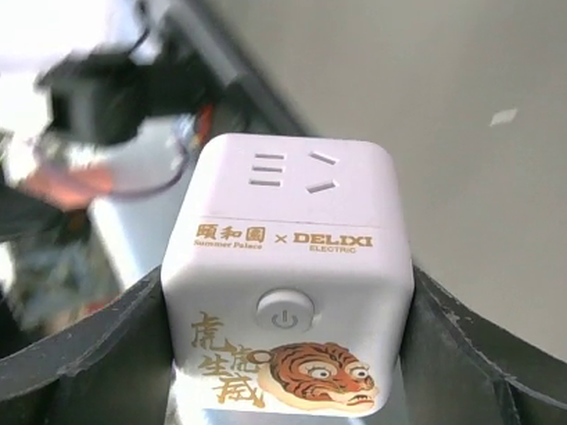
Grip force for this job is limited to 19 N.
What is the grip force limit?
19 N
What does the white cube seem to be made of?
hard plastic
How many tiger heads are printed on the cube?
one
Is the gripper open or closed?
The gripper is closed on the white cube.
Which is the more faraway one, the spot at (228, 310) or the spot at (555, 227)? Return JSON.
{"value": "spot at (555, 227)"}
